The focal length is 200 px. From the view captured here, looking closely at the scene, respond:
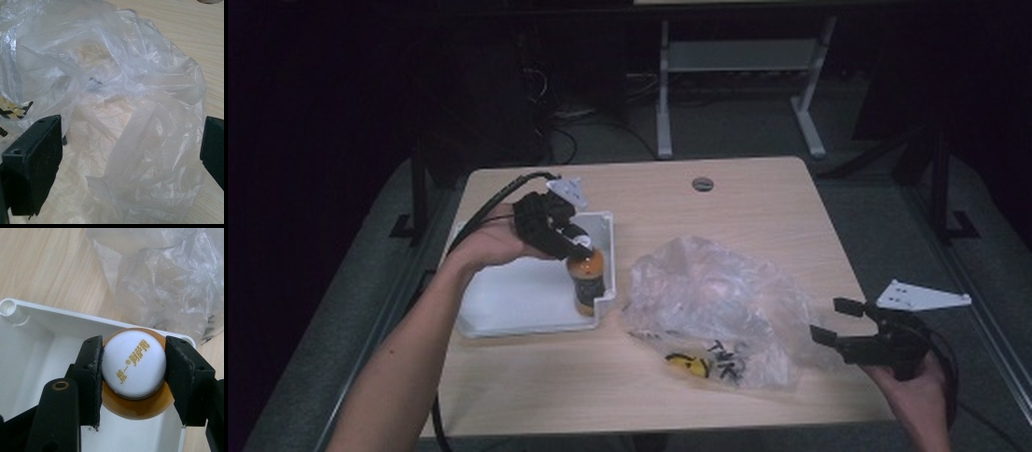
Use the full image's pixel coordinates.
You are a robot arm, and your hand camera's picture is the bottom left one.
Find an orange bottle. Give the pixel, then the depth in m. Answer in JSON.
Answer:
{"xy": [134, 363], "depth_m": 0.093}

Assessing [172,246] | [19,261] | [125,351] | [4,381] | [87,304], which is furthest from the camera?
[19,261]

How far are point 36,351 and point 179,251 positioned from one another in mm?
207

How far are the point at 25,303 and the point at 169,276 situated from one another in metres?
0.14

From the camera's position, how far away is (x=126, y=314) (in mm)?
242

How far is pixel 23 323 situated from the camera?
0.22 meters

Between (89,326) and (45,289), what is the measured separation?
12.6cm

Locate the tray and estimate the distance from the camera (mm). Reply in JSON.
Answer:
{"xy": [6, 368], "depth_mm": 228}

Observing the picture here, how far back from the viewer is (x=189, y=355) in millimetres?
83

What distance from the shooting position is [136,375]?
0.302ft

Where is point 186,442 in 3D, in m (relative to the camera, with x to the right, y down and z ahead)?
(0.086, 0.120, 0.232)

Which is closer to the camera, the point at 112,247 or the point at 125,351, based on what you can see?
the point at 125,351

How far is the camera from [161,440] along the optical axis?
0.764ft

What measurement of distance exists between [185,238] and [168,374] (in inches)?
5.90

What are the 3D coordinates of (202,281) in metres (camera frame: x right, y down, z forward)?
(0.090, -0.058, 0.197)

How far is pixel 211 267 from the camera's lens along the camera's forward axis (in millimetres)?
206

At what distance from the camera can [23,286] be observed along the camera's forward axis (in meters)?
0.30

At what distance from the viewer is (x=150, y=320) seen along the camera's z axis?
224mm

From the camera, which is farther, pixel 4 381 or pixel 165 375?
pixel 4 381
